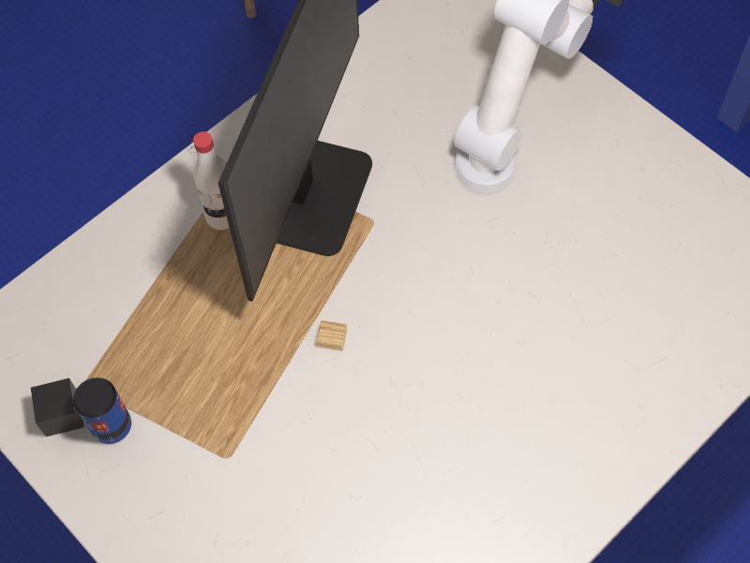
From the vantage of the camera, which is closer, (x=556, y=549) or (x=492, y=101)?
(x=556, y=549)

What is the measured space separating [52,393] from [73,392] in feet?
0.108

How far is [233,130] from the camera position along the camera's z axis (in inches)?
85.54

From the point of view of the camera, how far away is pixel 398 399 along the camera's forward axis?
1919 mm

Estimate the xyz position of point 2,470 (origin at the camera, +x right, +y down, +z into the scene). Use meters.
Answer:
(-0.866, 0.439, 2.762)

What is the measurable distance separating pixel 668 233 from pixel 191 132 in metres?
1.554

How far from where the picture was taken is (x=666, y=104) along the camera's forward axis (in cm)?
320.7

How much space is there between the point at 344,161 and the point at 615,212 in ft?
1.592

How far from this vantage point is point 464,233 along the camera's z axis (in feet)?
6.762

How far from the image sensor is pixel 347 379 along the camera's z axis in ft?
6.355

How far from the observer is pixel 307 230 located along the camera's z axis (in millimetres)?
2057

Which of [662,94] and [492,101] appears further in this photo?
[662,94]

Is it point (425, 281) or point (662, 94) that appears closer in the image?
point (425, 281)

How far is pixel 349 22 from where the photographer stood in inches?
79.55

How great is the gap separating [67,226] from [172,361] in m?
1.234

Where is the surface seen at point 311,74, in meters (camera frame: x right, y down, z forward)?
(-0.100, -0.325, 1.869)

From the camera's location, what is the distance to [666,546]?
2.645m
